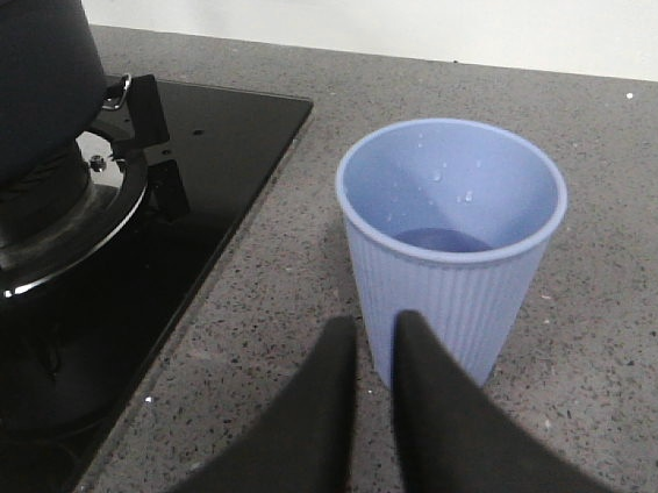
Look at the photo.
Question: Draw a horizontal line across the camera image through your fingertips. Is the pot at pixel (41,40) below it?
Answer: nope

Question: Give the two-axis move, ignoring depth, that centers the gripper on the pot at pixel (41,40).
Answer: left: 15.4 cm, then up: 4.8 cm

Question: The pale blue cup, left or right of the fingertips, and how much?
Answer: right: 3.7 cm

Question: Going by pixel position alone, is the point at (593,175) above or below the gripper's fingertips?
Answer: above

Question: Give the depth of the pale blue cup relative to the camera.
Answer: 26.1 cm

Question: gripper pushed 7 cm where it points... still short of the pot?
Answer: yep

